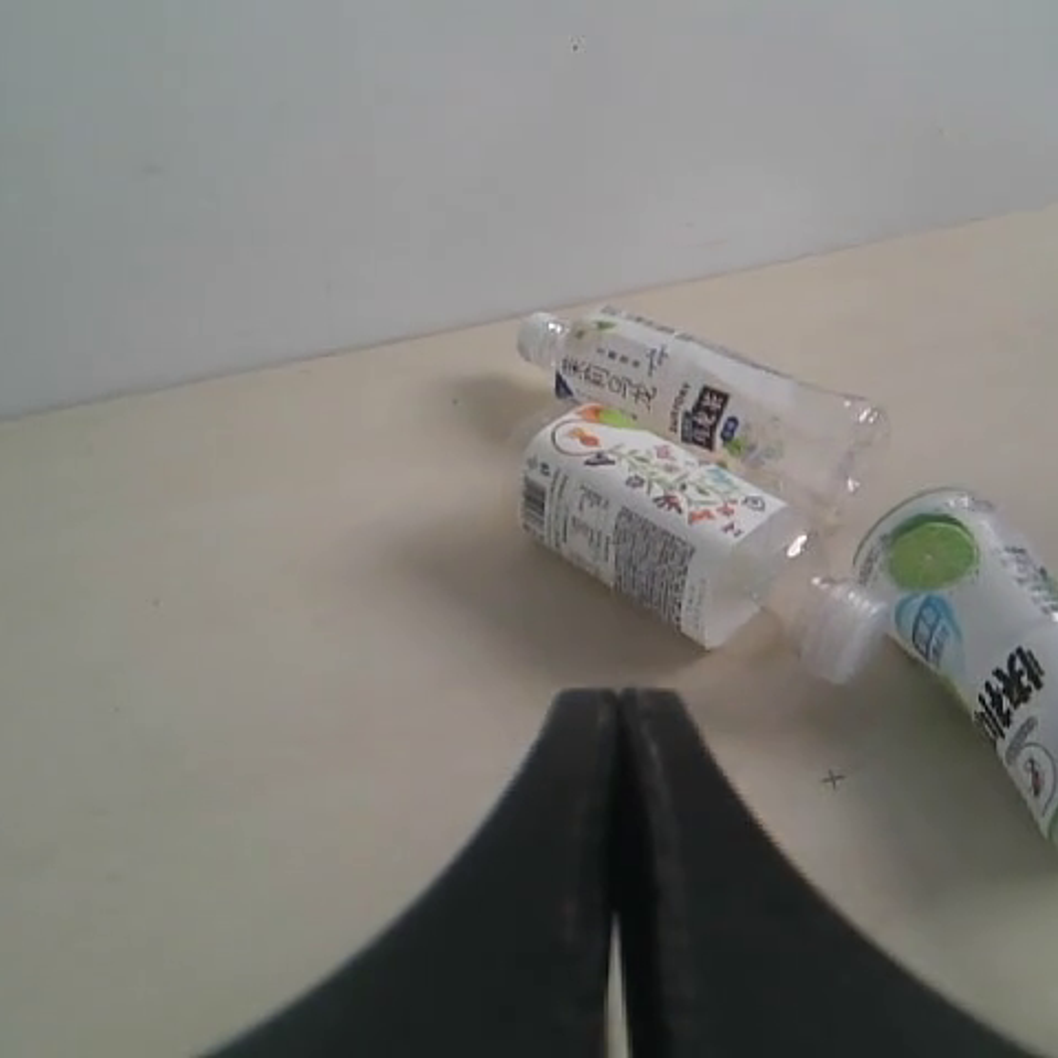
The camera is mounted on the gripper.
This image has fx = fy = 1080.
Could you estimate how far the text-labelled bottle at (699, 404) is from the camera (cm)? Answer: 53.5 cm
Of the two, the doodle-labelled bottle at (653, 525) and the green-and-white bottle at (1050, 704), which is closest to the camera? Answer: The green-and-white bottle
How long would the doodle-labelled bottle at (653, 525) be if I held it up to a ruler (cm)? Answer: 17.0 cm
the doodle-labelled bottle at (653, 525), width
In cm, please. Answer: 6.8 cm
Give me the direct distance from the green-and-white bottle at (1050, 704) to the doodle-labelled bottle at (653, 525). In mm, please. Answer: 163 mm
